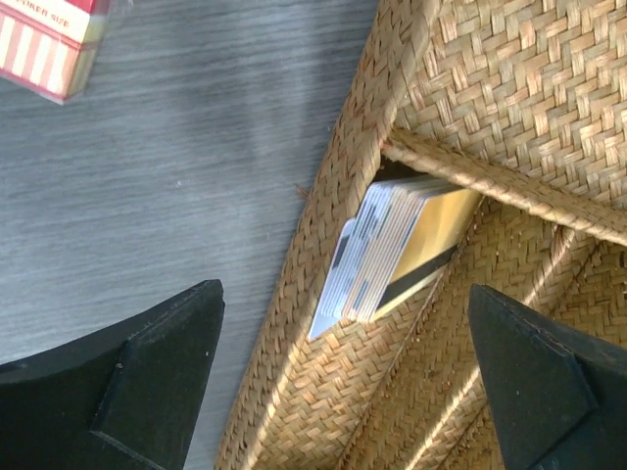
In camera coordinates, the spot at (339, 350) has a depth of 25 centimeters.
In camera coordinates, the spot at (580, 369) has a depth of 7 centimeters.
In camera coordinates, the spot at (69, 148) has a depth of 18 centimeters.
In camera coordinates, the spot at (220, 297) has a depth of 15 centimeters.
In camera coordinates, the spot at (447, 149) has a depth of 18 centimeters.
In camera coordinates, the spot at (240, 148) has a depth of 19 centimeters.
